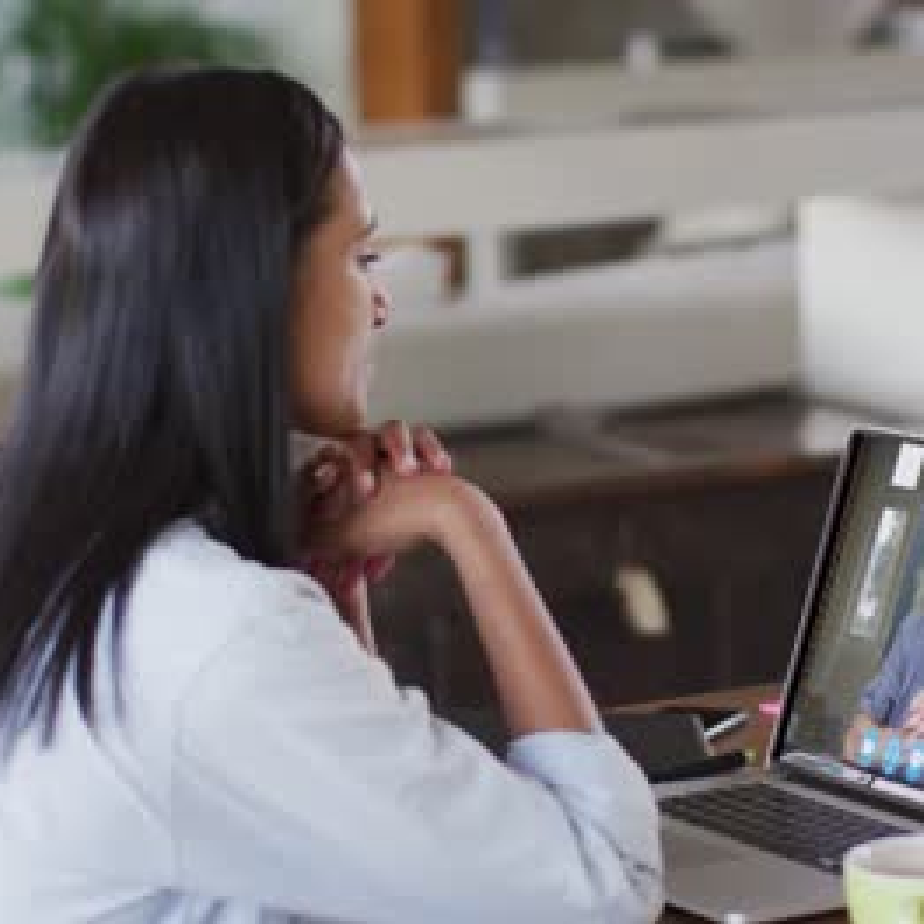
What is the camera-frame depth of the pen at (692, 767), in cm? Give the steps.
Opposite edges: (649, 778), (748, 758)
Real size parallel to the image plane ≈ 7.0 cm
Size in pixels = √((748 − 649)² + (778 − 758)²) = 101 px
Focal length ≈ 3380 px
Distance from the camera = focal length × real size ÷ size in pixels = 3380 × 7.0 ÷ 101 = 234.3 cm
